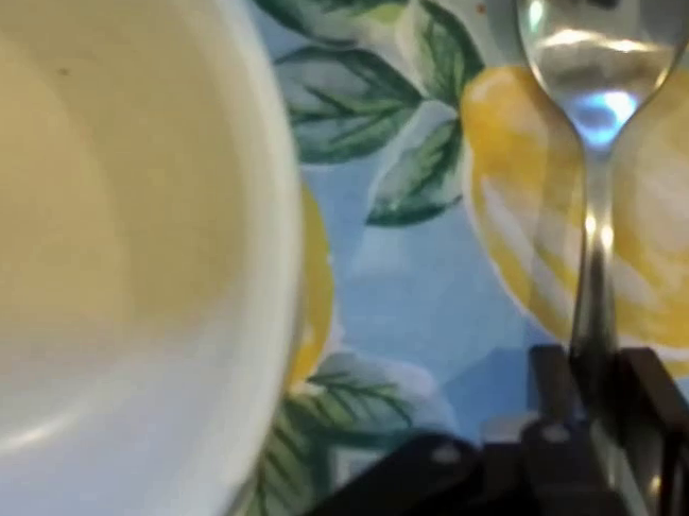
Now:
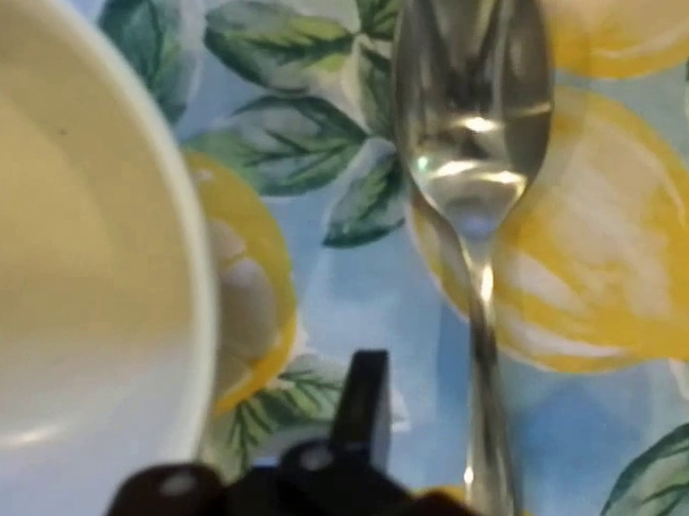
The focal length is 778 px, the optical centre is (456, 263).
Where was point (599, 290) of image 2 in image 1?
[677, 283]
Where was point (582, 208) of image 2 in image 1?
[660, 189]
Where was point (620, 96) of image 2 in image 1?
out of view
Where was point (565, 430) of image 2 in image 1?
hidden
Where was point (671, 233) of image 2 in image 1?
out of view
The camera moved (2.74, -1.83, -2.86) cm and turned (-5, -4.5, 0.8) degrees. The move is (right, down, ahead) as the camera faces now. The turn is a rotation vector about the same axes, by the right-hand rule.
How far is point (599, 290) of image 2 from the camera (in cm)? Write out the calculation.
Match in image 1: (677, 283)
Lens distortion: small
Without the rotation = (677, 283) rotated by (5, 4.5, -0.8) degrees = (745, 211)
Parallax in x = 745 - 599 = 146 px
Pixels from centre = 745 - 456 = 289 px
Depth = (focal length * move right - pixels from centre * move ahead) / parallax = (778 * 2.74 - 289 * (-2.86)) / 146 = (2131.72 - (-826.54)) / 146 = 2958.26 / 146 = 20.3 cm
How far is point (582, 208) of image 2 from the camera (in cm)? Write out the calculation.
Match in image 1: (660, 189)
Lens distortion: small
Without the rotation = (660, 189) rotated by (5, 4.5, -0.8) degrees = (728, 114)
Parallax in x = 728 - 582 = 146 px
Pixels from centre = 728 - 456 = 272 px
Depth = (focal length * move right - pixels from centre * move ahead) / parallax = (778 * 2.74 - 272 * (-2.86)) / 146 = (2131.72 - (-777.92)) / 146 = 2909.64 / 146 = 19.9 cm
